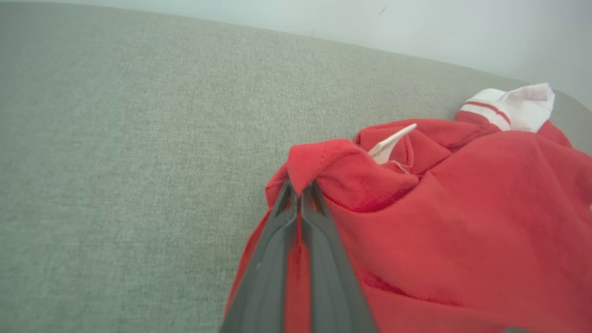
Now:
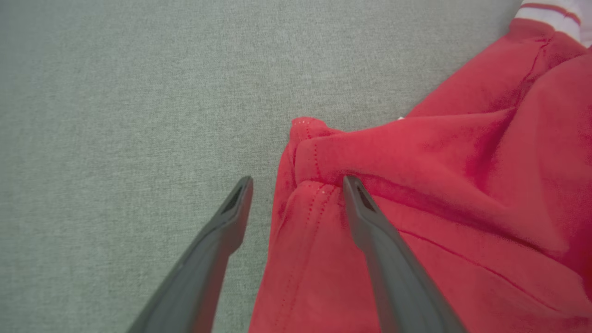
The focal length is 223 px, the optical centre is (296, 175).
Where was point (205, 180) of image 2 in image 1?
[144, 241]
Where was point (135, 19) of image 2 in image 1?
[112, 64]
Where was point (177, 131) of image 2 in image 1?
[126, 183]
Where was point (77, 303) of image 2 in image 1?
out of view
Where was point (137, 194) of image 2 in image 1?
[61, 249]
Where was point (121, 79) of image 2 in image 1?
[80, 119]
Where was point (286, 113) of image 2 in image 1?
[245, 178]
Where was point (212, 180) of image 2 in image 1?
[152, 242]
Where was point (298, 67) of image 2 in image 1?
[264, 136]
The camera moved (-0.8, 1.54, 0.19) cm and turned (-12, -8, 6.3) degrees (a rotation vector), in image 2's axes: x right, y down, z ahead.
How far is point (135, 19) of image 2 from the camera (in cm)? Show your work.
Match in image 1: (112, 64)
Lens distortion: too large to triangulate
Depth by eye ≈ 18.3 cm
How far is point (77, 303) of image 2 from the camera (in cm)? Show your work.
Match in image 1: out of view, so can't triangulate
Depth by eye ≈ 11.9 cm
